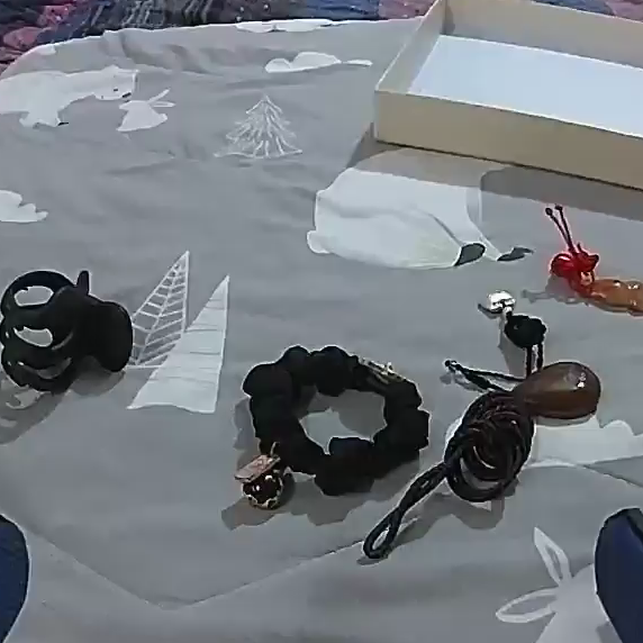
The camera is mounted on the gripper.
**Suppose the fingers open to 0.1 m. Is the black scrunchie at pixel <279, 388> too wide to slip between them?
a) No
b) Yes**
a

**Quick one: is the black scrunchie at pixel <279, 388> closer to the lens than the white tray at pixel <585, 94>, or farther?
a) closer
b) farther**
a

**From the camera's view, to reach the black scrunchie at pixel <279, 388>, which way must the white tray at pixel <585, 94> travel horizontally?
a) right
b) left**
b

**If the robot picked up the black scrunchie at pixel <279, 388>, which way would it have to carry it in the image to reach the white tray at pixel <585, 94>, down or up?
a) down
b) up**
b

